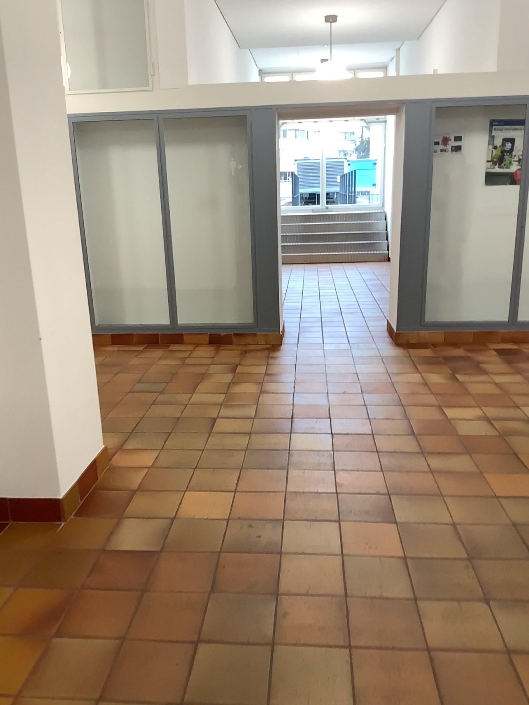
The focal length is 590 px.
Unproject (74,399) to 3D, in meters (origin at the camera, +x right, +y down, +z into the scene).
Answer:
(-0.91, 0.26, 2.83)

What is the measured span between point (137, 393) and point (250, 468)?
5.07 feet

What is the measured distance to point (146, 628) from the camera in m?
2.04

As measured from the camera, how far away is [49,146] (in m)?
2.57

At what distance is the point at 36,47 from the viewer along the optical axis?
2447mm

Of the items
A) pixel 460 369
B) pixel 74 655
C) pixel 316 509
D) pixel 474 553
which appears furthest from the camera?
pixel 460 369

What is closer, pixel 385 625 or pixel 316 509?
pixel 385 625

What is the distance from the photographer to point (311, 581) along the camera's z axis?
7.40 ft

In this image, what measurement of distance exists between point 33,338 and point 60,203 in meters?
0.66

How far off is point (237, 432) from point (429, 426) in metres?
1.21

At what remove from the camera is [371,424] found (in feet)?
12.3

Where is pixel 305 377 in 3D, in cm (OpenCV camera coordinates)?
(34, 26, 470)

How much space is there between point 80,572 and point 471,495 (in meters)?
1.82

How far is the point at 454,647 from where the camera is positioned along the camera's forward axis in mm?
1918

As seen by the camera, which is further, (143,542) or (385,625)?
(143,542)

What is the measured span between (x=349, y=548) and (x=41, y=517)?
1.41 m

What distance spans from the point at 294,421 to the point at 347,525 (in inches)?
49.6

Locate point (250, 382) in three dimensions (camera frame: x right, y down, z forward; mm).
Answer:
(-100, 300, 4613)

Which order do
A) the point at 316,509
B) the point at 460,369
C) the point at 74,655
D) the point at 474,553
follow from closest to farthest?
the point at 74,655
the point at 474,553
the point at 316,509
the point at 460,369

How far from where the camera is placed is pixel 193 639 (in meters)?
1.98

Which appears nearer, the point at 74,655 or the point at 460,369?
the point at 74,655

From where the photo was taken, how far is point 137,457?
10.9 feet

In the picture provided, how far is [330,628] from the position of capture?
79.1 inches
